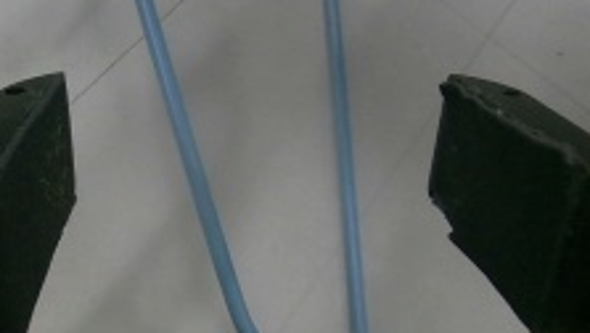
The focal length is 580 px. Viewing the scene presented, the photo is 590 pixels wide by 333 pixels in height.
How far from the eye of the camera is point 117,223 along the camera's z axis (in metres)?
0.16

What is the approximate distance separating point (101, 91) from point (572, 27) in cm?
18.1

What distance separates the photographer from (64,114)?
104mm

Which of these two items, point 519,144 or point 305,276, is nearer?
point 519,144

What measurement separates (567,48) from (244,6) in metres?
0.12

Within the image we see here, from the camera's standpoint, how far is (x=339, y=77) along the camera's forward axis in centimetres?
19.8

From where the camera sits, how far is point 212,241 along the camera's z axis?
0.17 metres

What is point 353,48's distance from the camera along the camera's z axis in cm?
20.4

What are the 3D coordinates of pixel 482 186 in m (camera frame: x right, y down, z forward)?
(0.032, 0.003, 0.104)

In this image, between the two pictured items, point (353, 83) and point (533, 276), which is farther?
point (353, 83)

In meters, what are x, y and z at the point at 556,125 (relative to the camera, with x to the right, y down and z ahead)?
(0.040, -0.006, 0.096)

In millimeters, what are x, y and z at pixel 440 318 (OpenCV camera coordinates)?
(42, 45, 179)

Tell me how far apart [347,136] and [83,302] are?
9.7 centimetres

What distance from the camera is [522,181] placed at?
94 mm

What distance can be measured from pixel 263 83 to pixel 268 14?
27mm

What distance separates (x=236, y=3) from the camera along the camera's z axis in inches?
7.75

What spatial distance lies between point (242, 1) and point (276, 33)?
0.02 m

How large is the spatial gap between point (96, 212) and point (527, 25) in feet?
0.57

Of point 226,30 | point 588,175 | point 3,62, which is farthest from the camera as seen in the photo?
point 226,30

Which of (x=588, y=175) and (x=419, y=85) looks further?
(x=419, y=85)

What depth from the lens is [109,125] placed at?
16.8 centimetres

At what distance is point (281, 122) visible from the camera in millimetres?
186

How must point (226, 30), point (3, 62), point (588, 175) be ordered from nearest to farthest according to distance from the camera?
1. point (588, 175)
2. point (3, 62)
3. point (226, 30)
